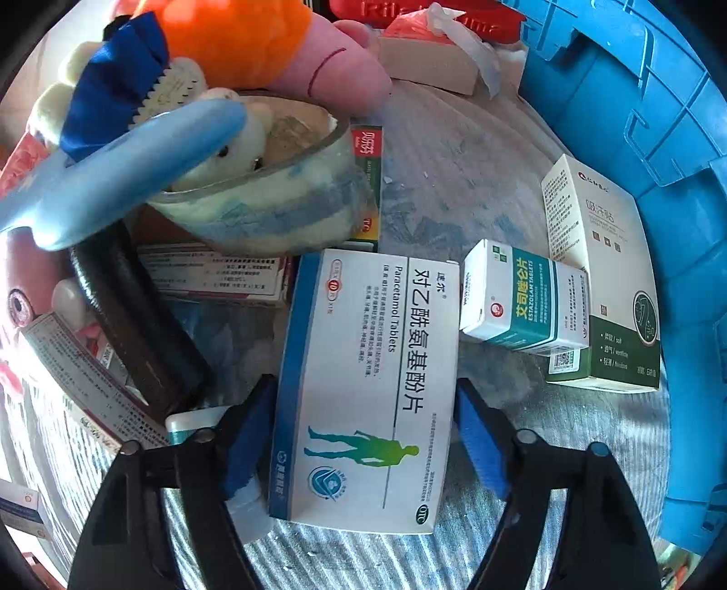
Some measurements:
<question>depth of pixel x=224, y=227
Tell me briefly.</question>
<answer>I'd say 3.6 inches.</answer>
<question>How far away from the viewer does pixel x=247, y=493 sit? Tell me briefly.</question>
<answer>Approximately 3.2 inches.</answer>
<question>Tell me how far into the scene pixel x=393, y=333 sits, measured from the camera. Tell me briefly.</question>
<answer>Estimated at 4.3 inches.</answer>
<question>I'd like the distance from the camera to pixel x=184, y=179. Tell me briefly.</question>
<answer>I'd say 3.0 inches.</answer>
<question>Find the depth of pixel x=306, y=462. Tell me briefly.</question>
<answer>That's 3.7 inches.</answer>
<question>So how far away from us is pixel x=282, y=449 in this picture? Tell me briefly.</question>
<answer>3.8 inches.</answer>
